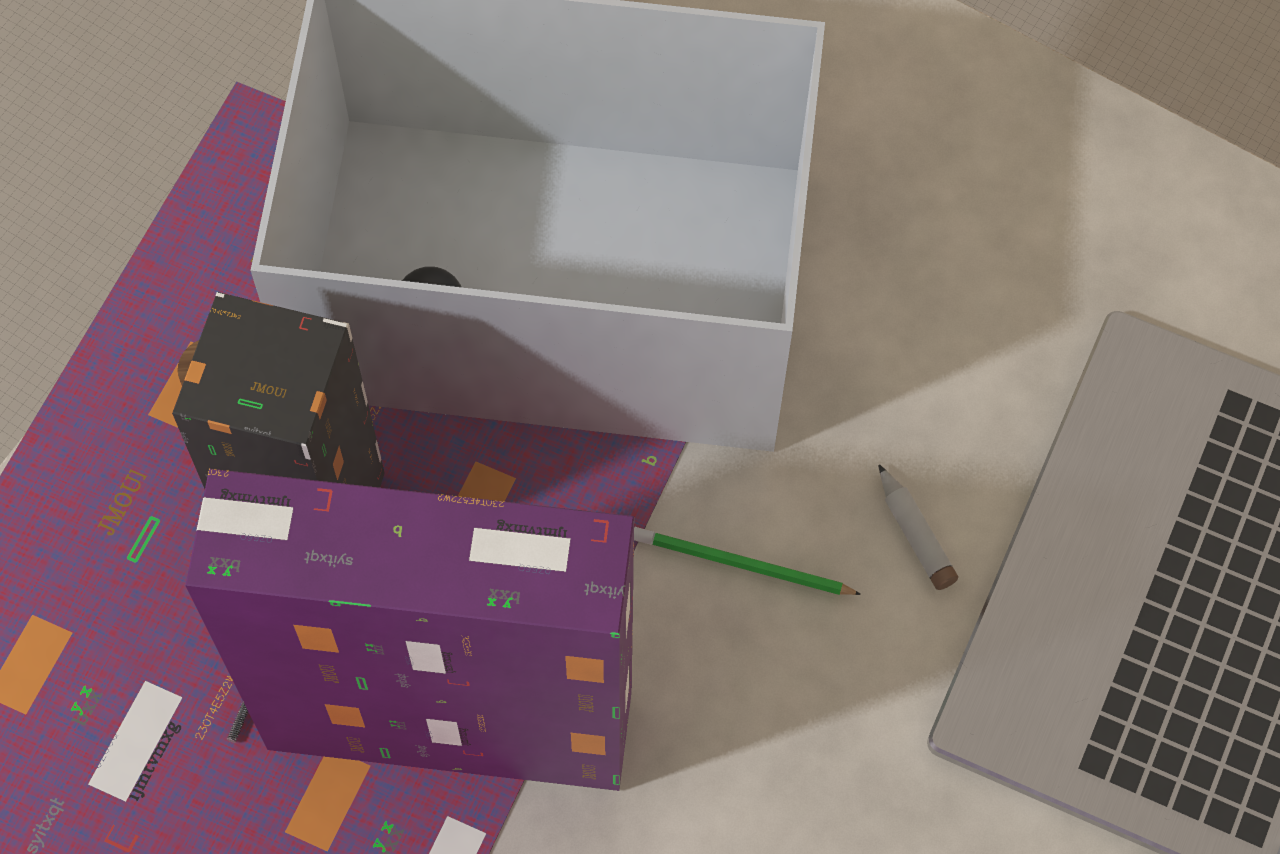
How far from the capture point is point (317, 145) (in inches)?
56.90

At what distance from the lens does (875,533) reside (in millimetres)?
1439

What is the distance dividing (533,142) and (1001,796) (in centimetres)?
51.1

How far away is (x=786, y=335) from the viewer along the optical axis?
1.307 metres

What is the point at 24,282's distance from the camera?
2.455m

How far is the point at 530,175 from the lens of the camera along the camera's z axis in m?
1.529

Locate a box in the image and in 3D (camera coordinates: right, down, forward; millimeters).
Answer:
[421,625], at (-104, 94, 1133)

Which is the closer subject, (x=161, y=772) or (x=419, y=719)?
(x=419, y=719)

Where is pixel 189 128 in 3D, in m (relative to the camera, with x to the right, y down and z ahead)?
(-0.478, -0.317, 2.529)

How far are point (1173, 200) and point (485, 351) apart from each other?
0.471 m

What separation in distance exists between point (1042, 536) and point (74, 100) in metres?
1.458

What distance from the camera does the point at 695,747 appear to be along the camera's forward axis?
138.6cm

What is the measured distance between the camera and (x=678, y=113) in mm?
1486

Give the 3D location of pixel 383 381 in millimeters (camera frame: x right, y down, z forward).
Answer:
(-154, -27, 1432)

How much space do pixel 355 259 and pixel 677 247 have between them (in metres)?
0.204

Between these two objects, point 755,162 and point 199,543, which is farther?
point 755,162

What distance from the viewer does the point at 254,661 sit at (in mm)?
1220

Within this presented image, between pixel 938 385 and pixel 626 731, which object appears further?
pixel 938 385
